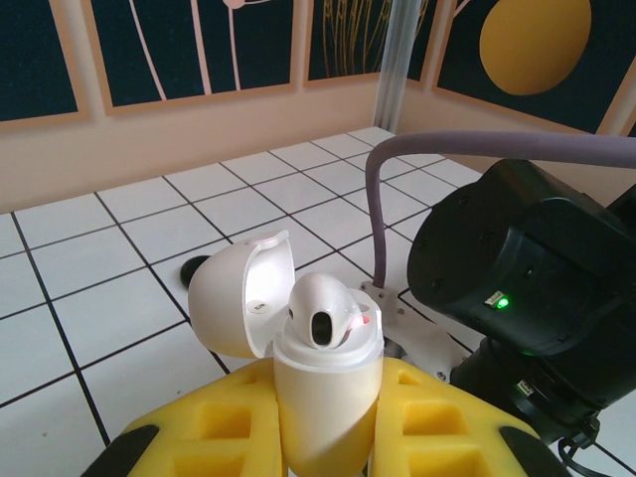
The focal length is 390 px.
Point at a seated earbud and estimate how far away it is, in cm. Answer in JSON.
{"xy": [325, 316], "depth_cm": 6.8}
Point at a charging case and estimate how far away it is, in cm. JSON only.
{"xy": [323, 407], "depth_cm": 6.9}
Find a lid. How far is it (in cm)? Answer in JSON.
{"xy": [237, 307], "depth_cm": 7.0}
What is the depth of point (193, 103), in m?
0.606
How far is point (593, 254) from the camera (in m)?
0.142
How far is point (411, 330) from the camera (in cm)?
25.0
